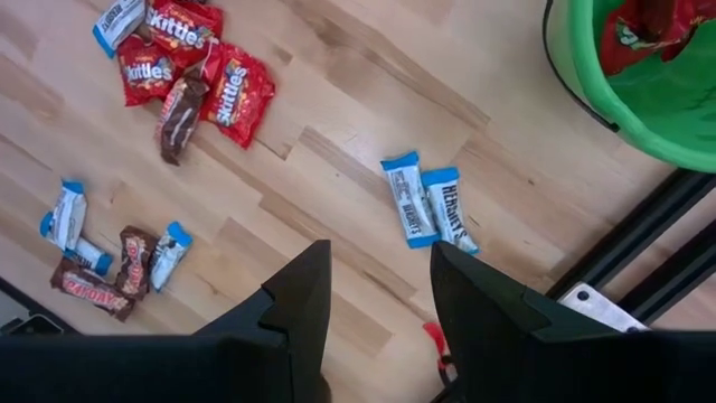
Distance from the end of the fingers to the green bucket seen at column 643, row 84, please. Report lengths in inches.
Answer: 11.6in
